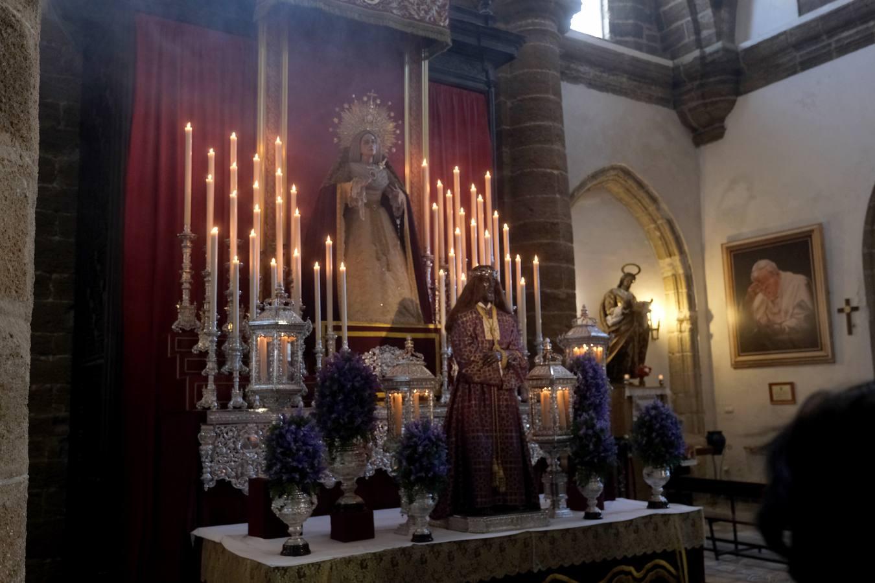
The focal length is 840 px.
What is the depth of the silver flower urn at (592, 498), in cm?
519.9
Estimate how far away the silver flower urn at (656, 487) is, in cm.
553.9
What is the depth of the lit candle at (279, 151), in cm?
690.2
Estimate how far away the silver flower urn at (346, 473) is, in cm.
482.0
